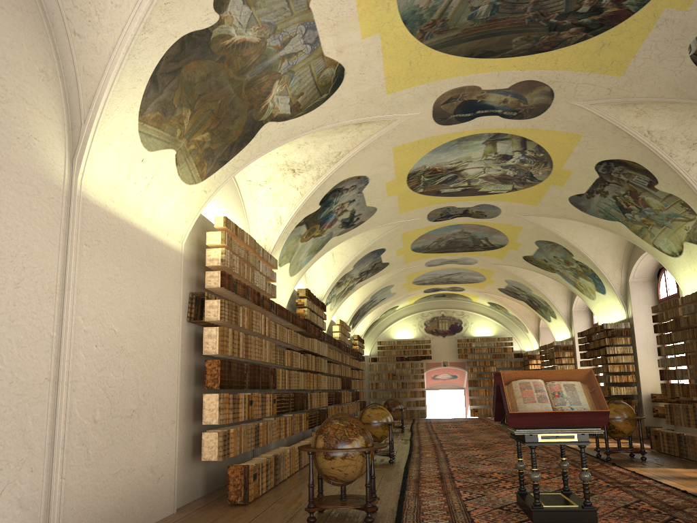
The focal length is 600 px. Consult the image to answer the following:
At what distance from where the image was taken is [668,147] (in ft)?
41.8

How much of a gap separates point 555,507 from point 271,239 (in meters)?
8.86

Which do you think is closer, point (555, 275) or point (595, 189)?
point (595, 189)

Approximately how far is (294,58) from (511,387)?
5.70 metres

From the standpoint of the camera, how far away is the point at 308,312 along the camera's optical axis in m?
18.1

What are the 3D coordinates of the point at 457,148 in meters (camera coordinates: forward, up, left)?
(14.65, 3.04, -2.65)

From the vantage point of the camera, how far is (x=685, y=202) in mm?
13880

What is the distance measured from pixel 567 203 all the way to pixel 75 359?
14720mm

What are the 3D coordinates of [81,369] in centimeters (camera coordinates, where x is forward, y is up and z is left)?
(678, -108, 300)

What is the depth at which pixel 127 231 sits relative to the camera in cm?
803

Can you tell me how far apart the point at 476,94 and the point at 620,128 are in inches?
127

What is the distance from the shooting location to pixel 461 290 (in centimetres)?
3562

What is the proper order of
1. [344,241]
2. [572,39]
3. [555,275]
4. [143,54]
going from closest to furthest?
1. [143,54]
2. [572,39]
3. [344,241]
4. [555,275]

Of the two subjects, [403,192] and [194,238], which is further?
[403,192]

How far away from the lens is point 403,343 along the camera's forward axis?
3821 cm

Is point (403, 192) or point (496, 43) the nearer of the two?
point (496, 43)

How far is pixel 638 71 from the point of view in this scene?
34.8 feet

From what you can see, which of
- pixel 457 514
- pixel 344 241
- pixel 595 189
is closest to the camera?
pixel 457 514

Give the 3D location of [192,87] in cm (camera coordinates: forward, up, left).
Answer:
(804, 248, 208)

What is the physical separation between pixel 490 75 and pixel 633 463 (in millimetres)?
9134

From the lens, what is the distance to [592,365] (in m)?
22.4

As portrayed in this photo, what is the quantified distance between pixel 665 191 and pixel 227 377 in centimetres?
1087

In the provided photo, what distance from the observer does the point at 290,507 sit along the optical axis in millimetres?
9337
